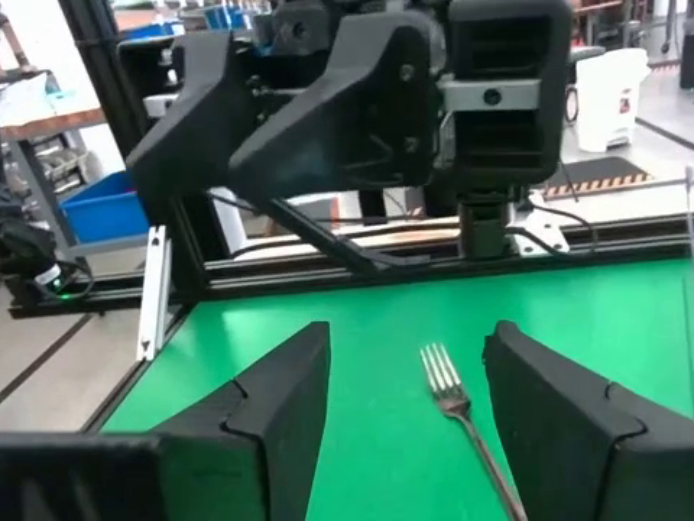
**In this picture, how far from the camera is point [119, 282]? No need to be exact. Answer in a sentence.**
That's 66 centimetres.

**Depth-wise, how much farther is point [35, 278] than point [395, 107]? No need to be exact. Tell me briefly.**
48 centimetres more distance.

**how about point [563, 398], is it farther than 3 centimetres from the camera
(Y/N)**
Y.

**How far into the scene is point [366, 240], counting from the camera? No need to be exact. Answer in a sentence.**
The depth is 63 centimetres.

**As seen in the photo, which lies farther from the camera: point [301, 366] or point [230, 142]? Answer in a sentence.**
Point [230, 142] is the more distant one.

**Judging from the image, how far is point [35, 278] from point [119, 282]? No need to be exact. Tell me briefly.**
roughly 10 centimetres

